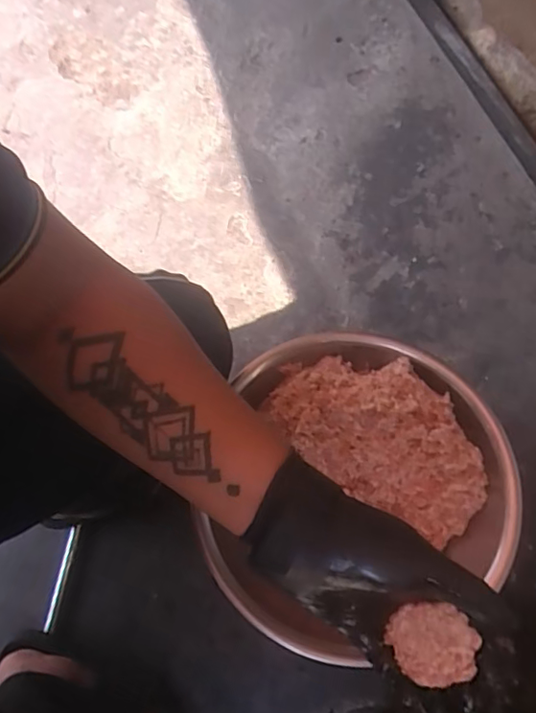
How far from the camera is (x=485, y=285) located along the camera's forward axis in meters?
0.88

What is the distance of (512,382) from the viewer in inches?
33.02

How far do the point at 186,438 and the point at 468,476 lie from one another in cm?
31.9

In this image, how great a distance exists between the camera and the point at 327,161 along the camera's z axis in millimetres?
1036

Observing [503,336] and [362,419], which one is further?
[503,336]

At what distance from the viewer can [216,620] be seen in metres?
0.81

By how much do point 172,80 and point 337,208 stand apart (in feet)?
1.61

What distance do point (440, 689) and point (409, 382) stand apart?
10.85 inches

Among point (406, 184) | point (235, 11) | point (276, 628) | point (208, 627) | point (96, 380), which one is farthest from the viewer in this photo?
point (235, 11)

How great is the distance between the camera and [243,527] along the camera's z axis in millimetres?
350

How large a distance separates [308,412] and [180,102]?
0.88 metres

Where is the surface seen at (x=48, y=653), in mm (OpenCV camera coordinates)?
(-310, 419, 755)

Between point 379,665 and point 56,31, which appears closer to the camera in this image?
point 379,665

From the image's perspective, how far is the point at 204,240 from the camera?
102.9 centimetres

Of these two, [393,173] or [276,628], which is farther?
[393,173]

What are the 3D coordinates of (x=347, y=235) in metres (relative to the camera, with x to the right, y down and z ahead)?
(0.147, -0.224, 0.987)

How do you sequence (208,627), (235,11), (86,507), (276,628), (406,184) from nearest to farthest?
(276,628), (86,507), (208,627), (406,184), (235,11)

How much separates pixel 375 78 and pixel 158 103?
0.45 meters

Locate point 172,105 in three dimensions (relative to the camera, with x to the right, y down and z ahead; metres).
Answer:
(-0.204, -0.533, 1.132)

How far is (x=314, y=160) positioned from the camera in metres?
1.04

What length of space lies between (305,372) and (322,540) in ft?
0.90

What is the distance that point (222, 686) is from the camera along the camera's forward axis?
2.561ft

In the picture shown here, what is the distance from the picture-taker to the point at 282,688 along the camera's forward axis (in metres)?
0.77
